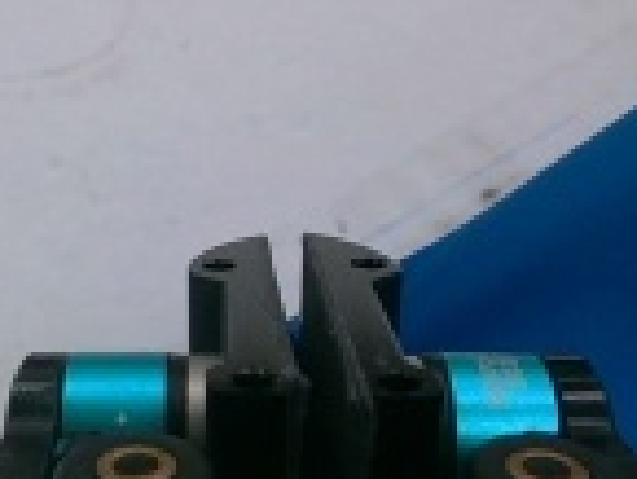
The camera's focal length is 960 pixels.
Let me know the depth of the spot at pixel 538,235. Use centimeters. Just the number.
16.2
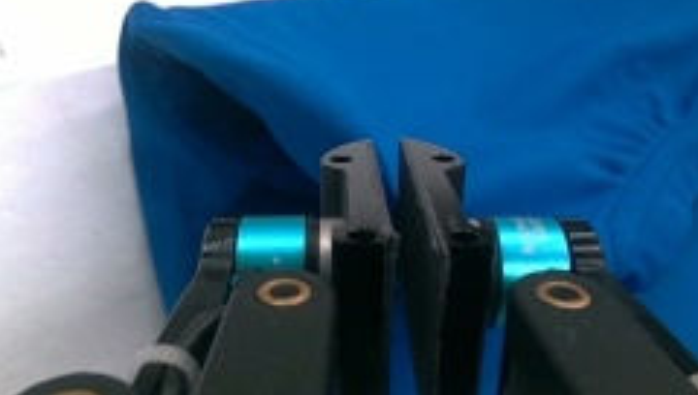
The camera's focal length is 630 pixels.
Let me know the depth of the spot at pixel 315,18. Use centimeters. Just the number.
20.9
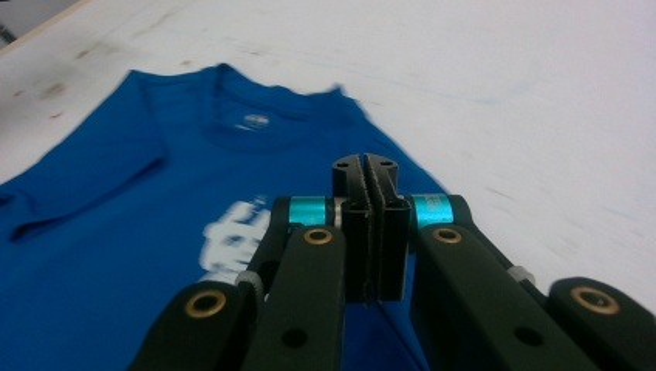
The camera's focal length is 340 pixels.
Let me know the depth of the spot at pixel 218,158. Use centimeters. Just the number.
24.3
